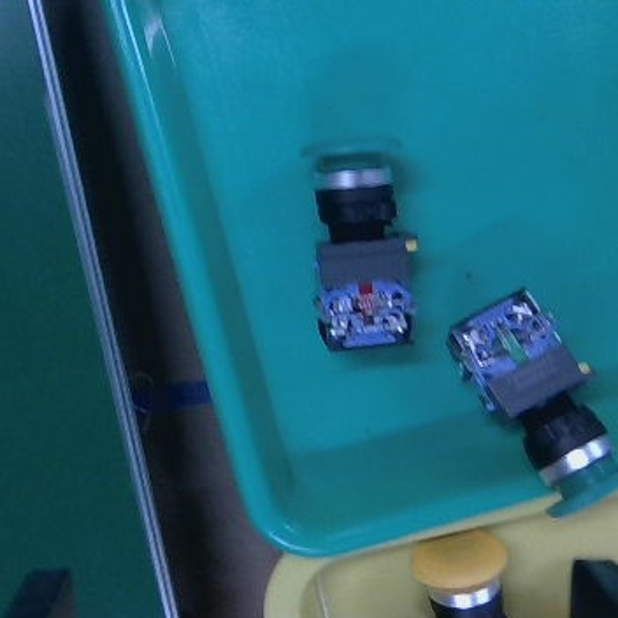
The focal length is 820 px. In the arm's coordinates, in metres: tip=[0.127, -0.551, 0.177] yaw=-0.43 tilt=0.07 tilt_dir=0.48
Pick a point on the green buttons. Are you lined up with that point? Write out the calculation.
Green buttons: at (362, 244)
Going straight down, the gripper lands at: (268, 412)
Gap right in the picture ≈ 0.034 m
Gap up in the picture ≈ 0.066 m
Picture right, in the arm's axes = (cos(yaw), sin(yaw)) = (cos(-0.43), sin(-0.43)) = (0.909, -0.417)
Picture up, in the arm's axes = (-sin(yaw), cos(yaw)) = (0.417, 0.909)
Move = gap right * picture right + gap up * picture up = 0.034 * (0.909, -0.417) + 0.066 * (0.417, 0.909) = (0.058, 0.046) m
Goal = tip + move = (0.127, -0.551) + (0.058, 0.046) = (0.185, -0.505) m
Distance to move = sqrt(0.058^2 + 0.046^2) = 0.074 m
Lined up (within 0.02 m)? 0.074 >= 0.02, so no
